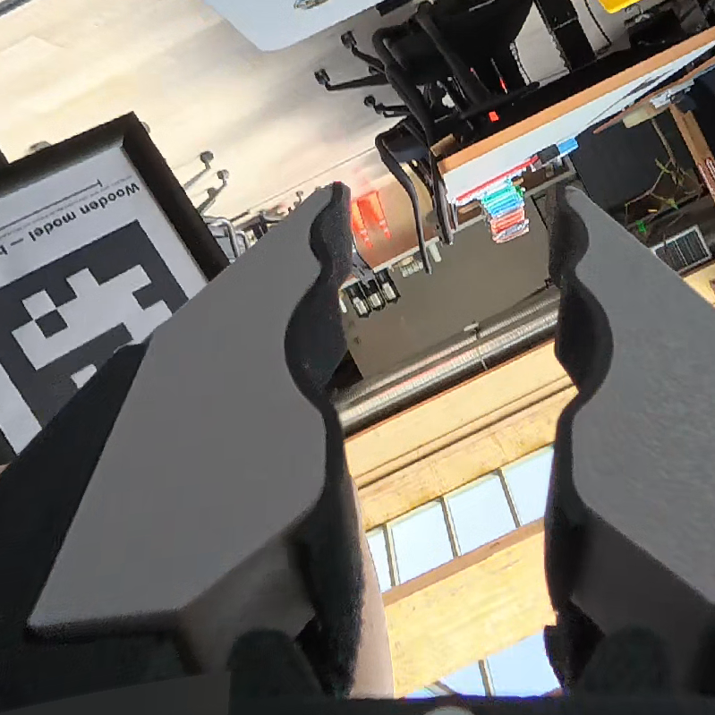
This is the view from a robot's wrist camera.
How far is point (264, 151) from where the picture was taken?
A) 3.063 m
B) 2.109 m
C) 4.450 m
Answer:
C)
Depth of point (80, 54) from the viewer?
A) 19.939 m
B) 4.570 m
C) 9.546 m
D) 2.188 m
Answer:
D)
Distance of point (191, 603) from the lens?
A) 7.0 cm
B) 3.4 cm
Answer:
A)
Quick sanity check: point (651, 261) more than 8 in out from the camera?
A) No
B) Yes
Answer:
A)
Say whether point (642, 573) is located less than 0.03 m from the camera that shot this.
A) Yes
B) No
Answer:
B)
